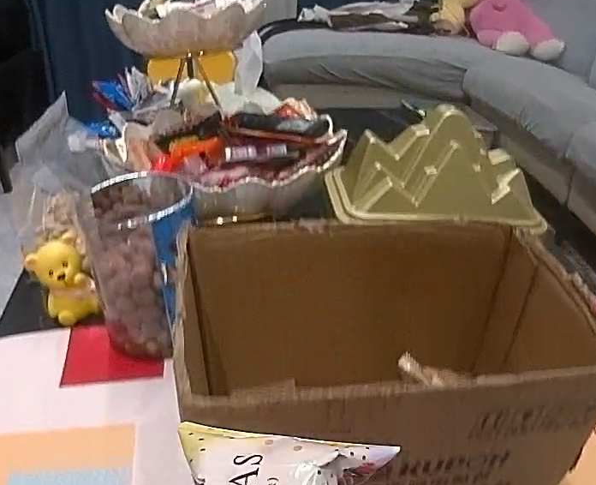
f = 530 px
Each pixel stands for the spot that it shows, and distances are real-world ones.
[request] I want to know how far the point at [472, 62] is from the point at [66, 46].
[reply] 6.1ft
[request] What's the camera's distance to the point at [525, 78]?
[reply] 5.4ft
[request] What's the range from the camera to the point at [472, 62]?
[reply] 6.3ft
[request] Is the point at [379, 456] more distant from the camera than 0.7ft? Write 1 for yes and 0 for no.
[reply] 0
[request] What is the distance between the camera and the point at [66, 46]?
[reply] 7.7ft
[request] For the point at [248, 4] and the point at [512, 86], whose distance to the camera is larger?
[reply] The point at [512, 86]
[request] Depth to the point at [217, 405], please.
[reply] 0.7ft
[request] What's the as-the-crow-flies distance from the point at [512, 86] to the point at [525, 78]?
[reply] 0.3ft
